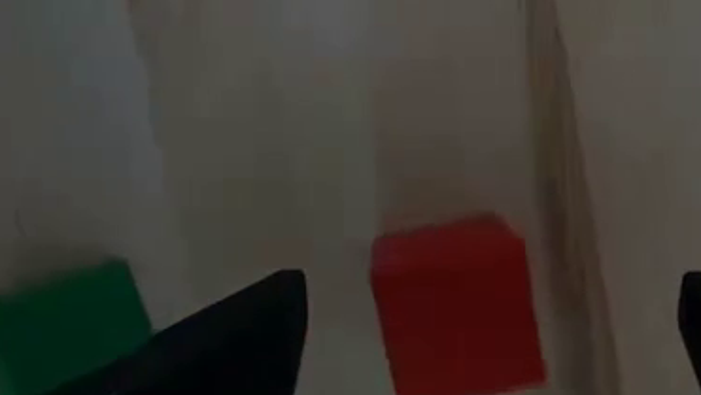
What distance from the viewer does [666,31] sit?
0.131 metres

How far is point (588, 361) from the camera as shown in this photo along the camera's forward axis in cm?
14.5

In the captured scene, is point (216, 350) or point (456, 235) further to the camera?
point (456, 235)

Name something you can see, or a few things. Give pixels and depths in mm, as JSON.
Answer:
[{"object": "green block", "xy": [53, 329], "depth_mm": 144}, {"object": "red cube", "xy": [454, 310], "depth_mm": 114}]

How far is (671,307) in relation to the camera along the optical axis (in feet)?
0.463

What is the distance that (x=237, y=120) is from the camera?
5.62 inches

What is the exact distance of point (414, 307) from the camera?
0.375ft

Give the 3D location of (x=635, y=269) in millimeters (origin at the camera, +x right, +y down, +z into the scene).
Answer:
(69, 17, 140)

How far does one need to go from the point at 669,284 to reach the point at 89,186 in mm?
138

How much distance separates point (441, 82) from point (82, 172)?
84 mm

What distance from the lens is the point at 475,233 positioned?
0.426 feet

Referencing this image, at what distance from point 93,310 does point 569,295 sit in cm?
11.0

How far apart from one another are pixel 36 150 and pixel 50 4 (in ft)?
0.105

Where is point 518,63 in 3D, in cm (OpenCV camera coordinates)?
(3.8, -3.1, 13.5)

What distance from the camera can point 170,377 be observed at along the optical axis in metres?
0.070

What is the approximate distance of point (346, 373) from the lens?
0.494ft

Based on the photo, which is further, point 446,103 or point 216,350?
point 446,103
